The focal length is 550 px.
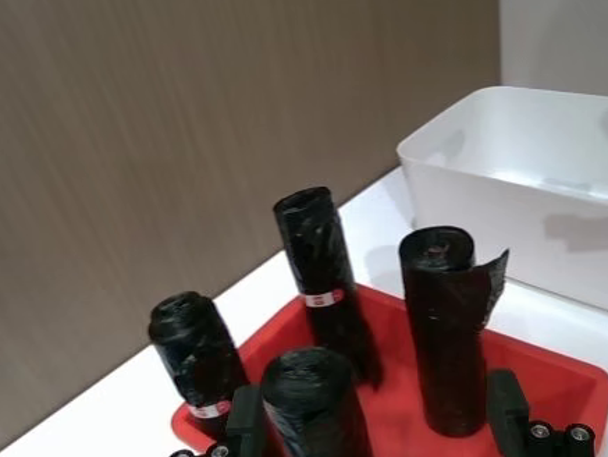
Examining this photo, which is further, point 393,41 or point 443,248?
point 393,41

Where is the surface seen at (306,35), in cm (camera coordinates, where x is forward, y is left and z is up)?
(58.8, -0.4, 20.8)

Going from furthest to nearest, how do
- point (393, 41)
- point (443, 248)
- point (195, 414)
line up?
point (393, 41)
point (195, 414)
point (443, 248)

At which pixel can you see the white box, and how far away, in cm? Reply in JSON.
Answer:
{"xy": [560, 197], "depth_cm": 41.3}

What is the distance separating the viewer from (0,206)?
438 mm

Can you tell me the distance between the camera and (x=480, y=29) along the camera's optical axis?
0.802 meters

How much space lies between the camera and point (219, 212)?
579mm

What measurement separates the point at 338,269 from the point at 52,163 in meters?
0.246

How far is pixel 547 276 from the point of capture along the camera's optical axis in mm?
473

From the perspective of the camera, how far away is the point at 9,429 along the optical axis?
19.44 inches

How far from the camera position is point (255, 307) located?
578mm

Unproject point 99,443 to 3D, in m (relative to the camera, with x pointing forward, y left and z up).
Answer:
(0.478, 0.170, -0.180)

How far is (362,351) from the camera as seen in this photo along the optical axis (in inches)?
17.22

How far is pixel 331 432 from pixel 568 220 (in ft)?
0.902

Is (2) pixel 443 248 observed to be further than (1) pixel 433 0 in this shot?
No

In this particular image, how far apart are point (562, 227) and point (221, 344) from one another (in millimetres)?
283

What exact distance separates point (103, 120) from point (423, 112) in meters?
0.452

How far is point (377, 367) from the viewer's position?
454 millimetres
